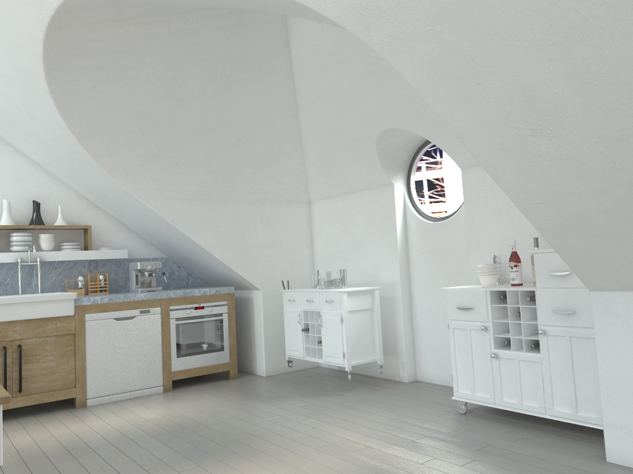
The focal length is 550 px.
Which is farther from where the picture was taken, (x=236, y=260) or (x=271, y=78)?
(x=236, y=260)

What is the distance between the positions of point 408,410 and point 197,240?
2628 millimetres

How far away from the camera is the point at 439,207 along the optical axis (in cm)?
4143

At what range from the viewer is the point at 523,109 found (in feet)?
7.06

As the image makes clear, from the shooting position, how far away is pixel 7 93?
4451 millimetres

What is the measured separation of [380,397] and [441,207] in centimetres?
3789

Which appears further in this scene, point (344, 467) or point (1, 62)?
point (1, 62)

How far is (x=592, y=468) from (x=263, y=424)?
7.07 ft

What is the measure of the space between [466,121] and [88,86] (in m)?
3.00

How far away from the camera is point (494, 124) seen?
7.51 ft

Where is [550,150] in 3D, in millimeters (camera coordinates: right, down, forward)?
(969, -292, 2269)

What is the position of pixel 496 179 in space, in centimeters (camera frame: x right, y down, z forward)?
(85, -19, 258)

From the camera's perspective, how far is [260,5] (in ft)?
10.3

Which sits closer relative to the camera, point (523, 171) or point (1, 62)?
point (523, 171)

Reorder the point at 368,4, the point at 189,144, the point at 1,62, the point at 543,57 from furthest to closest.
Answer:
the point at 189,144
the point at 1,62
the point at 368,4
the point at 543,57

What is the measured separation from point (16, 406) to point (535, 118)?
14.9 feet

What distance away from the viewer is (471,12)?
6.23 ft

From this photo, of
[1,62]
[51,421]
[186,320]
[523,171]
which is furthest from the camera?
[186,320]

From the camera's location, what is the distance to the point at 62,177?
18.7 feet

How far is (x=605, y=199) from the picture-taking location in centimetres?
236

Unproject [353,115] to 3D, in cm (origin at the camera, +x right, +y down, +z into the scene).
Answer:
(32, -93, 480)

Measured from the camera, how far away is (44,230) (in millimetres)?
5676

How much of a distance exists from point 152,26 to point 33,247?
2.60 metres
